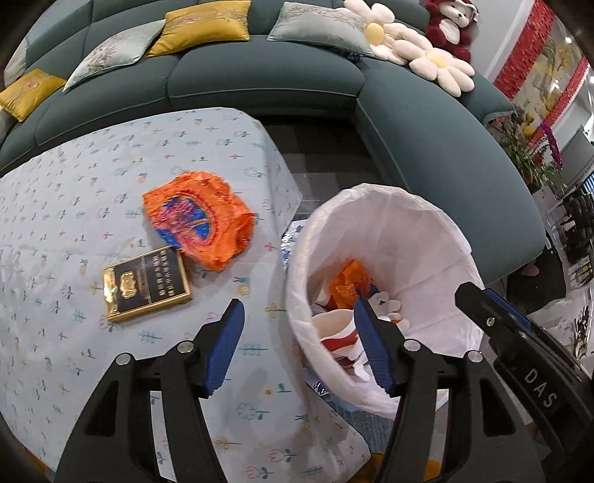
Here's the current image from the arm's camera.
* **depth gap the point at [187, 271] vs the point at [145, 369]:** 13.5 centimeters
* **estimated depth of the point at [129, 124]:** 28.7 centimeters
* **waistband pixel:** no waistband in this image
* **range to the orange crumpled wrapper located at [199, 217]:** 21.5 centimeters
* **range the point at [161, 236] to the white bag located at [419, 237]:** 32.5 centimeters
